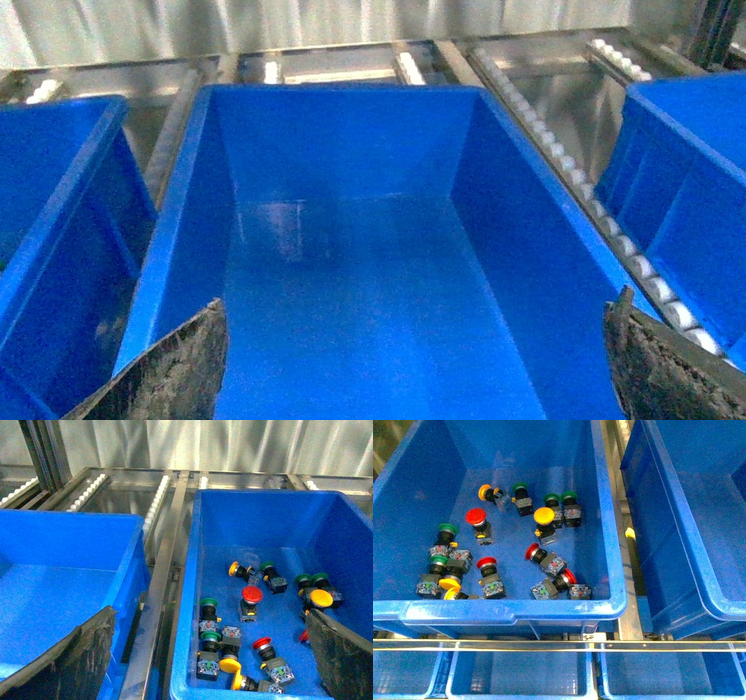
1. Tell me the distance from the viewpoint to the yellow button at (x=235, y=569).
59.2 cm
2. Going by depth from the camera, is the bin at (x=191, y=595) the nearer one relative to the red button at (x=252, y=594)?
yep
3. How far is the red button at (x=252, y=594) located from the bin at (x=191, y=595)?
19.3 cm
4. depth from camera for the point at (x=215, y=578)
59.8 cm
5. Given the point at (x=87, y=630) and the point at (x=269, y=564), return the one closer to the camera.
the point at (x=87, y=630)
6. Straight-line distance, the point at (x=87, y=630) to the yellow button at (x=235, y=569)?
53.6 cm
